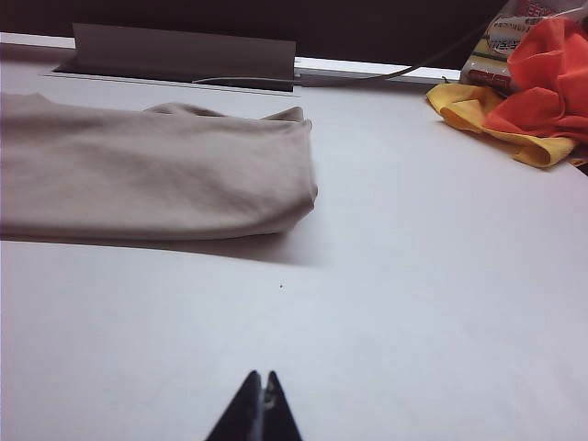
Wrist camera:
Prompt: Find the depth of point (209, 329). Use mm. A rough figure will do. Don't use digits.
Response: two hundred sixty-nine millimetres

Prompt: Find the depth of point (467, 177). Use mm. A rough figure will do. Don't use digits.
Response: four hundred seventy-four millimetres

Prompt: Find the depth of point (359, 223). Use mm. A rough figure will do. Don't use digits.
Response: three hundred eighty-one millimetres

